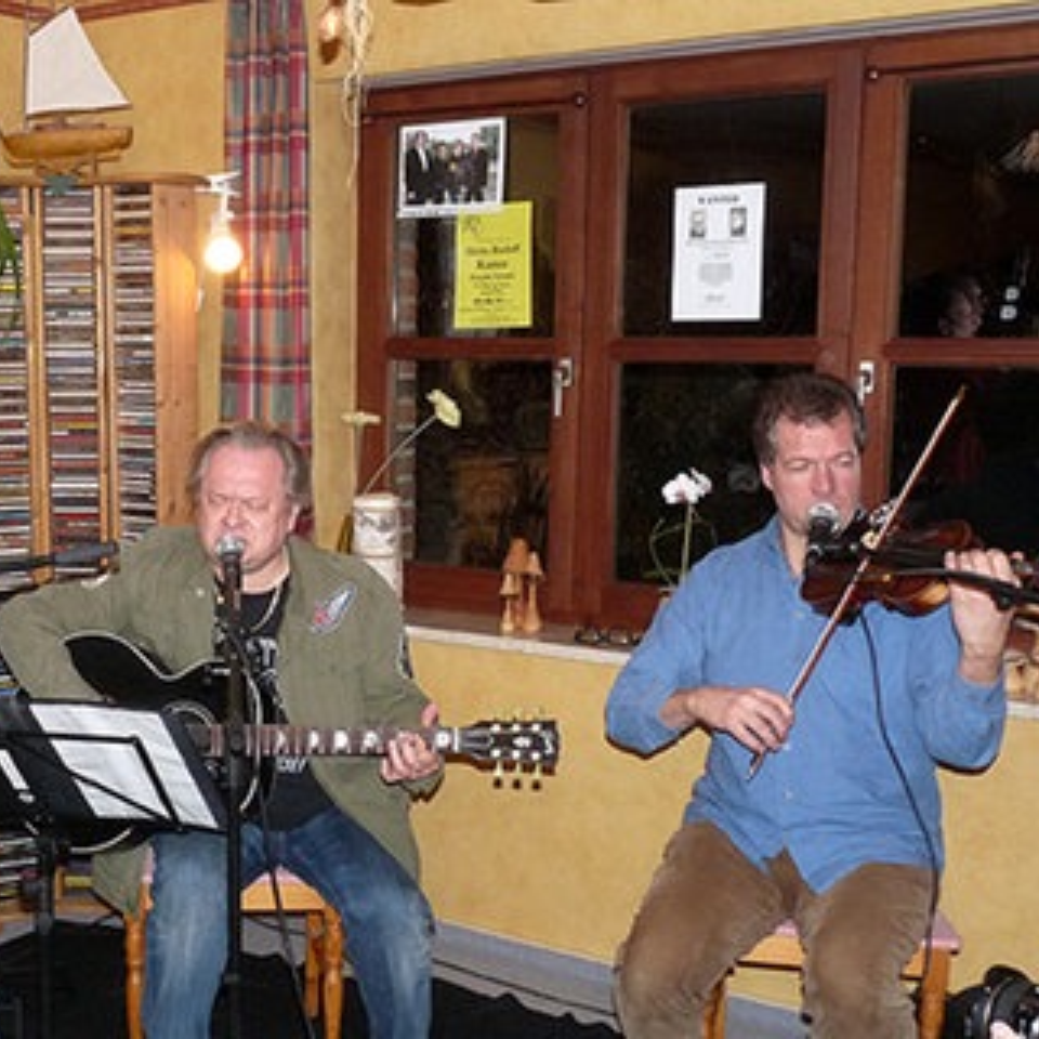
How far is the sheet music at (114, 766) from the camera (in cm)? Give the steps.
Edge pixels: (30, 705), (220, 829)
True size across the line of sight ≈ 33.5 cm
Size in the image = √((220 - 30)² + (829 - 705)²) = 227 px
Focal length ≈ 1520 px
Depth = focal length · true size / size in the image = 1520 · 33.5 / 227 = 224.3 cm
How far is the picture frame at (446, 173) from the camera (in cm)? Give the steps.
Edge pixels: (397, 166), (507, 166)
True size across the line of sight ≈ 26.0 cm
Size in the image = 507 - 397 = 110 px
Depth = focal length · true size / size in the image = 1520 · 26.0 / 110 = 359.3 cm
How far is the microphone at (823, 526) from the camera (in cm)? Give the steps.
Edge pixels: (826, 502), (826, 554)
True size across the line of sight ≈ 8.1 cm
Size in the image = 554 - 502 = 52 px
Depth = focal length · true size / size in the image = 1520 · 8.1 / 52 = 236.8 cm
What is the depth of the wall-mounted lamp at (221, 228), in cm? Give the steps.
Edge pixels: (223, 171), (223, 277)
True size across the line of sight ≈ 25.1 cm
Size in the image = 277 - 171 = 106 px
Depth = focal length · true size / size in the image = 1520 · 25.1 / 106 = 359.9 cm
